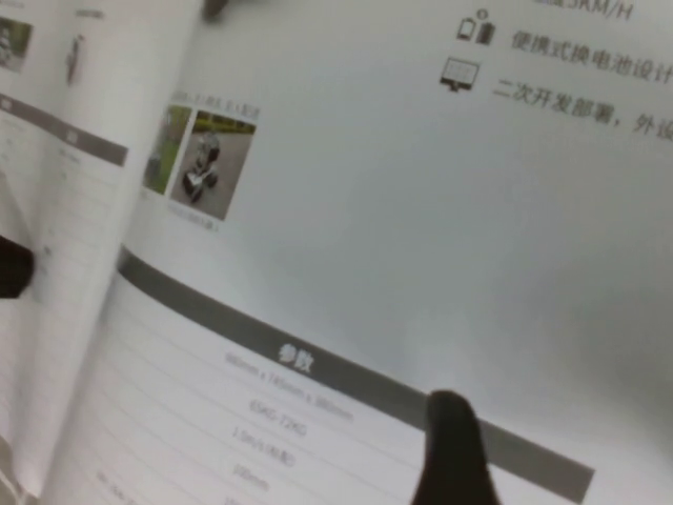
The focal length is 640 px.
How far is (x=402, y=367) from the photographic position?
15.0cm

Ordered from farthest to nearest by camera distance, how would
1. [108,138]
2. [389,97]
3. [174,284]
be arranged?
[108,138], [174,284], [389,97]

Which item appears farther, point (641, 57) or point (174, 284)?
point (174, 284)

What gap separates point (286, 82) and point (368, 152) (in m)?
0.03

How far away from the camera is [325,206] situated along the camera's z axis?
16.3cm

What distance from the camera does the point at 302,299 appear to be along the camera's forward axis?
0.540ft

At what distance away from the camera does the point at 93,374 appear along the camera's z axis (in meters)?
0.21

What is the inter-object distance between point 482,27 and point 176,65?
0.10m

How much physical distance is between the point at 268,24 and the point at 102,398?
0.12 m

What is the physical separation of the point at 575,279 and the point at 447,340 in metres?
0.03

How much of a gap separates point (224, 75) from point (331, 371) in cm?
9.2

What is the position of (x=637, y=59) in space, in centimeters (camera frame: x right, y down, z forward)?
(6.3, -4.3, 13.3)

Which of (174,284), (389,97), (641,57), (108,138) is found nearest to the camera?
(641,57)

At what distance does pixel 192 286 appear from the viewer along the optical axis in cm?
18.4

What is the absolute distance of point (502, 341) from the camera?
0.461 feet

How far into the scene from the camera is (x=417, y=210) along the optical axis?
0.497 ft

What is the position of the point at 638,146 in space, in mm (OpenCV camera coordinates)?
(62, -25, 131)

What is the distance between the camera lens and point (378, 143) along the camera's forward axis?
158 millimetres

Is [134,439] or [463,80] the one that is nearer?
[463,80]

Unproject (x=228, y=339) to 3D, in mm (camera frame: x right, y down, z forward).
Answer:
(-29, 20, 175)

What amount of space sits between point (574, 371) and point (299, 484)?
0.07 meters

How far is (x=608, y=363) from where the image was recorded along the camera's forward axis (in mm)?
131

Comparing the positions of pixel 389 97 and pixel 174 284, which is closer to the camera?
pixel 389 97
